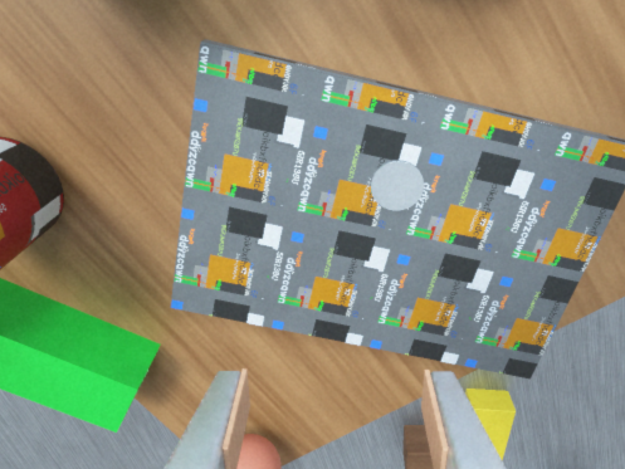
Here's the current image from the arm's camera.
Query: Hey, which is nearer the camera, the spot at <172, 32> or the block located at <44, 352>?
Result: The spot at <172, 32>, by the look of it.
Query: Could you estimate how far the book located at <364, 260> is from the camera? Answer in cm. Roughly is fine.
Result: Depth: 26 centimeters.
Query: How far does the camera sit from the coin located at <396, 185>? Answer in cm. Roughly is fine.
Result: 24 centimeters or so.
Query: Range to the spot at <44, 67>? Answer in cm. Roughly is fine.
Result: Around 24 centimeters.
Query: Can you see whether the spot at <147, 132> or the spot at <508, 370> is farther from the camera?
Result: The spot at <508, 370> is more distant.
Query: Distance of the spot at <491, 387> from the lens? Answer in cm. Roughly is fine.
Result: I'd say 31 centimeters.
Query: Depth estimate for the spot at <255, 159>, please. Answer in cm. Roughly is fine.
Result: 24 centimeters.
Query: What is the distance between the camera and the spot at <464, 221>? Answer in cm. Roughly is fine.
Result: Its depth is about 25 centimeters.
